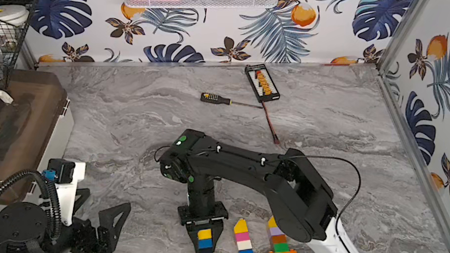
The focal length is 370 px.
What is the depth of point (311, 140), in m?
1.05
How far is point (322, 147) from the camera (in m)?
1.04
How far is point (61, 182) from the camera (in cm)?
51.6
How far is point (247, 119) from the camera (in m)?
1.10
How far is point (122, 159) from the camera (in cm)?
101.2
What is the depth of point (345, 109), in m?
1.12
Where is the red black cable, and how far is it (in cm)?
(266, 110), 111.1 cm
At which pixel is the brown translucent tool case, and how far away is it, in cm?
(7, 129), 84.1 cm
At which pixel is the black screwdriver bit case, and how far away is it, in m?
(265, 88), 1.148 m
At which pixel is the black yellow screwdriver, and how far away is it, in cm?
(205, 96), 111.7 cm
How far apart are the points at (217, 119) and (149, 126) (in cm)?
20.1
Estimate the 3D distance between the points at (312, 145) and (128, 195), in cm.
52.3
